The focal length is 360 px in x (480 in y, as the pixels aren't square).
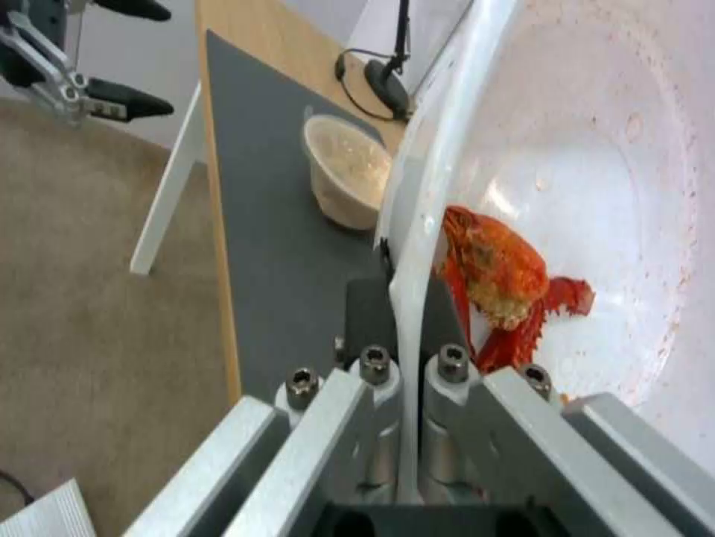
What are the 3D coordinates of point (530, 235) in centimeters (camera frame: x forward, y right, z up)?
(18.9, 9.0, 1.2)

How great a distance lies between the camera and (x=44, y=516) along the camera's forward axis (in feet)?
2.43

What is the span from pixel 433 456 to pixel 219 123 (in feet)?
1.78

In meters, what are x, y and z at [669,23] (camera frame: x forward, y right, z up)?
(0.163, 0.141, 0.083)

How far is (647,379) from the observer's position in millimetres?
205

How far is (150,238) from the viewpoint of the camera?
1.05 meters

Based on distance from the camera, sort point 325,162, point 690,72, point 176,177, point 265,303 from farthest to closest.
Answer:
point 176,177, point 325,162, point 265,303, point 690,72

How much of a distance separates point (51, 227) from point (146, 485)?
2.108 feet

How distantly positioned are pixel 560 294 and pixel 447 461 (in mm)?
134

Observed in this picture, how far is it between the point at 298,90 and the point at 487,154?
61.5cm

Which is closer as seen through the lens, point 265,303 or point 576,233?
point 576,233

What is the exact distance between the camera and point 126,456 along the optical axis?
91.7 centimetres

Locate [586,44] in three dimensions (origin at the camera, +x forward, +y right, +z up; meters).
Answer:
(0.164, 0.104, 0.076)

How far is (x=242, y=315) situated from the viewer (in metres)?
0.41

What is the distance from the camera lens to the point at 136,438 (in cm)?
94.4

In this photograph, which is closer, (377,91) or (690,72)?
(690,72)

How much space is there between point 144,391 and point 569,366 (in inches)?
43.41

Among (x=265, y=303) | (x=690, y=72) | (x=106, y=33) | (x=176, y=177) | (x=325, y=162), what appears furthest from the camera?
(x=106, y=33)

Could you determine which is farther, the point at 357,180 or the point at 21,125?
the point at 21,125

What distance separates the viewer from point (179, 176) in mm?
937

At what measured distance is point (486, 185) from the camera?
0.589 ft

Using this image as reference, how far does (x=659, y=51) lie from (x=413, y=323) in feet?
0.54

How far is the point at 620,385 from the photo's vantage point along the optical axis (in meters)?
0.20
